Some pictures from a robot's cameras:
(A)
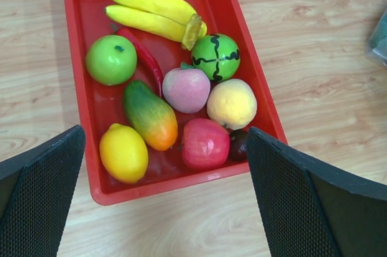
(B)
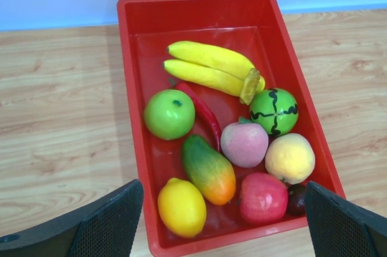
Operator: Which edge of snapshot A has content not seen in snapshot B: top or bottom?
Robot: bottom
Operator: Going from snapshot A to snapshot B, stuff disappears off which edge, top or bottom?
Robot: bottom
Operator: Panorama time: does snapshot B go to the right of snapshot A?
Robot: no
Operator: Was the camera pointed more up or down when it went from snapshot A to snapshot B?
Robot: up
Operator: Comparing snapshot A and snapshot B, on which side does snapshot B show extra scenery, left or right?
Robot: left
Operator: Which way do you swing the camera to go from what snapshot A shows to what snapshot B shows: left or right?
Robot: left
